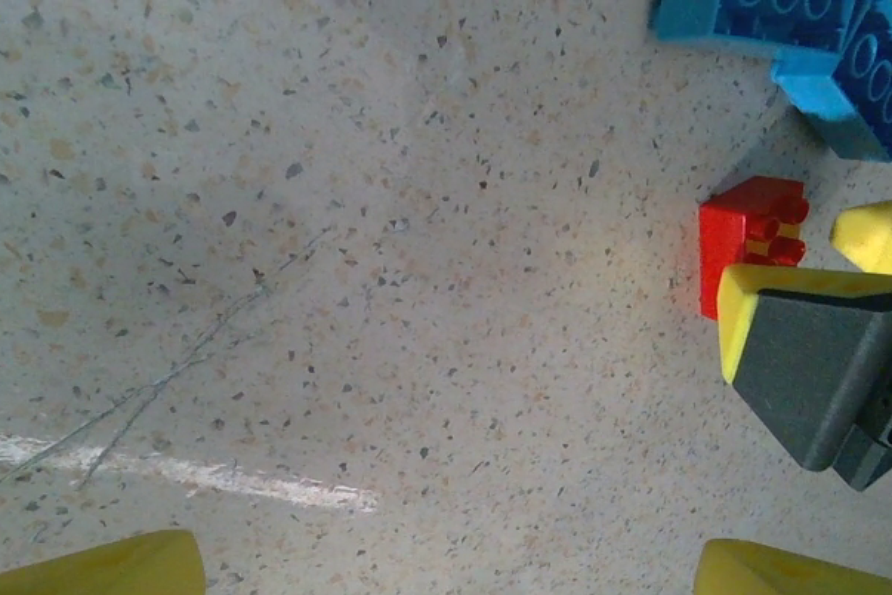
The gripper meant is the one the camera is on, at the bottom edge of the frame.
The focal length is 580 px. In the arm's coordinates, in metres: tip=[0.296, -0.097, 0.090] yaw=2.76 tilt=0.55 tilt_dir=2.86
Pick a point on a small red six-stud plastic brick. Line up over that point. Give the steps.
Small red six-stud plastic brick: pixel (750, 222)
Going straight down, the gripper lands at: (293, 378)
Error right in the image ≈ 0.156 m
Error up in the image ≈ 0.029 m
Image right, in the arm's axes = (cos(yaw), sin(yaw)) = (cos(2.76), sin(2.76)) = (-0.928, 0.372)
Image up, in the arm's axes = (-sin(yaw), cos(yaw)) = (-0.372, -0.928)
Move = error right × image right + error up × image up = 0.156 × (-0.928, 0.372) + 0.029 × (-0.372, -0.928) = (-0.156, 0.031) m
Target = tip + move = (0.296, -0.097) + (-0.156, 0.031) = (0.140, -0.066) m
Distance to move = √((-0.156)² + 0.031²) = 0.159 m
Lined up before the move (within 0.02 m)? 0.159 ≥ 0.02, so no
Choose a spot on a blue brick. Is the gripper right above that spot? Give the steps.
Blue brick: pixel (762, 28)
Going straight down, the gripper lands at: (293, 378)
Error right in the image ≈ 0.139 m
Error up in the image ≈ 0.087 m
Image right, in the arm's axes = (cos(yaw), sin(yaw)) = (cos(2.76), sin(2.76)) = (-0.928, 0.372)
Image up, in the arm's axes = (-sin(yaw), cos(yaw)) = (-0.372, -0.928)
Move = error right × image right + error up × image up = 0.139 × (-0.928, 0.372) + 0.087 × (-0.372, -0.928) = (-0.161, -0.029) m
Target = tip + move = (0.296, -0.097) + (-0.161, -0.029) = (0.135, -0.126) m
Distance to move = √((-0.161)² + (-0.029)²) = 0.164 m
Lined up (within 0.02 m)? 0.164 ≥ 0.02, so no
